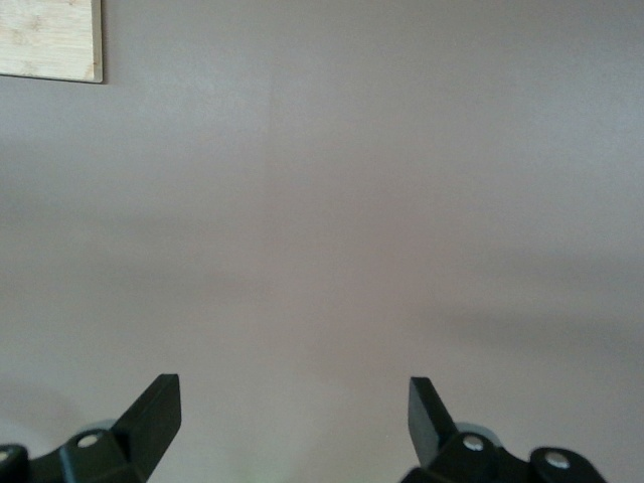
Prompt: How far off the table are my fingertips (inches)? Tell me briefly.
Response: The fingertips are 14.3 inches off the table.

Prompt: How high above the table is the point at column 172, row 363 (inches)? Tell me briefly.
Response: The point at column 172, row 363 is 0.0 inches above the table.

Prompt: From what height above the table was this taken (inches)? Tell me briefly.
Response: The lens's height over the table is 19.9 inches.

